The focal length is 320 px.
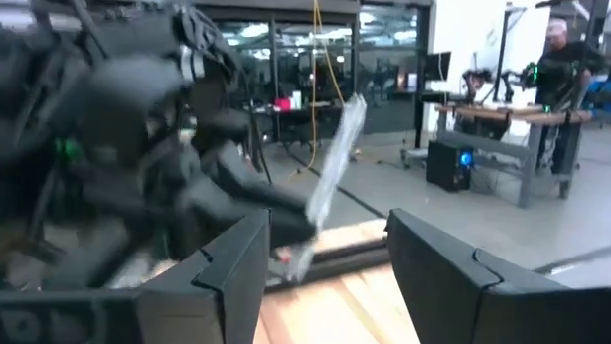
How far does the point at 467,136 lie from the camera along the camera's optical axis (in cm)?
330.6

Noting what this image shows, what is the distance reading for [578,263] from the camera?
6.650 ft

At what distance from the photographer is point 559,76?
2.820 metres

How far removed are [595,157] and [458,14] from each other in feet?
8.412

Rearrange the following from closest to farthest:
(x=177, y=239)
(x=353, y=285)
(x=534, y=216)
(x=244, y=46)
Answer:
1. (x=177, y=239)
2. (x=353, y=285)
3. (x=534, y=216)
4. (x=244, y=46)

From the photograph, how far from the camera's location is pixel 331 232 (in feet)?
2.552

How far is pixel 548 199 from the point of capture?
116.47 inches

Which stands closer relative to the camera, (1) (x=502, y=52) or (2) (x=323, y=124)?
(1) (x=502, y=52)

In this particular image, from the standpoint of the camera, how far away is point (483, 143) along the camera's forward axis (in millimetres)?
3127

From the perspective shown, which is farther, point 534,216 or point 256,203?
point 534,216

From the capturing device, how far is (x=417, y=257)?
85 mm

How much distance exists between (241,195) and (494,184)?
11.694 ft

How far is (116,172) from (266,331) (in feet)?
1.303

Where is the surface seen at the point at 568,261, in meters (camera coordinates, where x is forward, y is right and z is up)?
(2.037, 1.673, -0.571)

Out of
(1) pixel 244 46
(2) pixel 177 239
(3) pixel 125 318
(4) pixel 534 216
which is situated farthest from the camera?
(1) pixel 244 46

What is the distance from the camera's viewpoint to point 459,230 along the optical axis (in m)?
2.501

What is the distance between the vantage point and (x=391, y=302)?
548 mm

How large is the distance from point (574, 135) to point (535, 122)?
1.850 ft

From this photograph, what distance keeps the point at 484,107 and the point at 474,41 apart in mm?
1445

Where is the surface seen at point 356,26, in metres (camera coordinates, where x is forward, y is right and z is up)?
(4.814, 0.757, 2.175)

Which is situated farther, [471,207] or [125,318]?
[471,207]

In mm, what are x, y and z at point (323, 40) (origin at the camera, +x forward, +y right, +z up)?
(4743, 263, 1935)

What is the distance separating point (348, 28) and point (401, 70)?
3.547 ft
